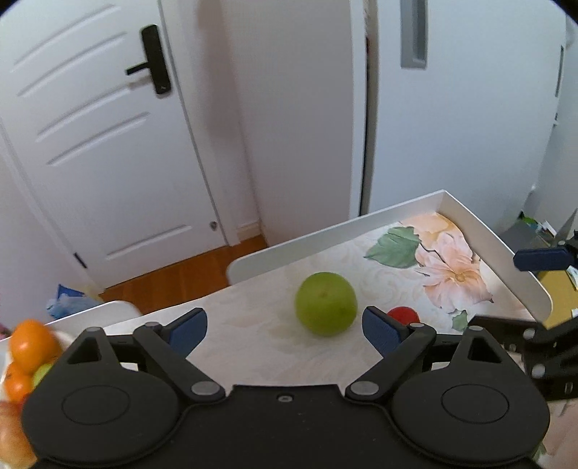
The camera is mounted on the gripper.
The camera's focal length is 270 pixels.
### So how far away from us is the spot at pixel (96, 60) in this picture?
around 575mm

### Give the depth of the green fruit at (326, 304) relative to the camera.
around 197mm

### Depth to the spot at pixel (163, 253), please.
around 1258mm

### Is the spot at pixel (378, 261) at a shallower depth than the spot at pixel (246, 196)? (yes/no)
yes

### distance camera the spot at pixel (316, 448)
around 42mm

